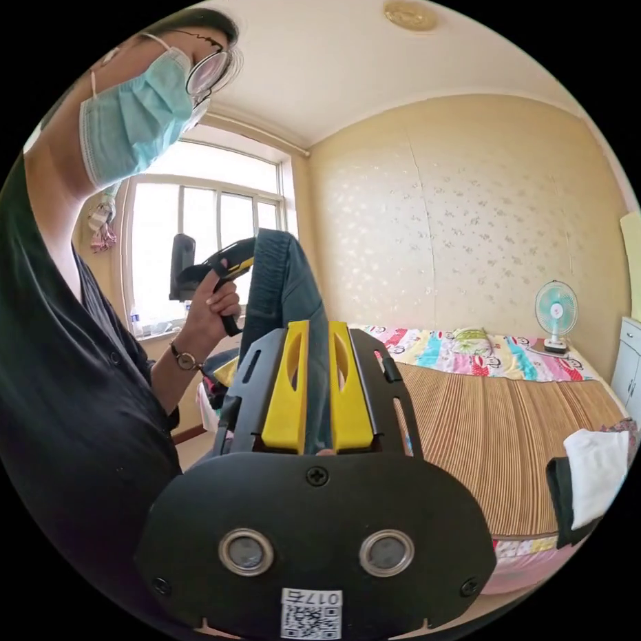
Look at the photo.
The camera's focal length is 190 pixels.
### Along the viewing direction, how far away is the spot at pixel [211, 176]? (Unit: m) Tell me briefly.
Roughly 1.63m from the viewpoint.

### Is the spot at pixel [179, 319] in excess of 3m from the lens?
no

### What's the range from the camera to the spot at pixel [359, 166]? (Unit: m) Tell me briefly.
Maybe 1.84m.

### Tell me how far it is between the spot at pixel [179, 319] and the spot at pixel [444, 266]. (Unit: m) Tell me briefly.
Around 2.48m.

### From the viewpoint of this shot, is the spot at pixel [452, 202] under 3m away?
yes

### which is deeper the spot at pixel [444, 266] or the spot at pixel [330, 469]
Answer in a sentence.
I think the spot at pixel [444, 266].

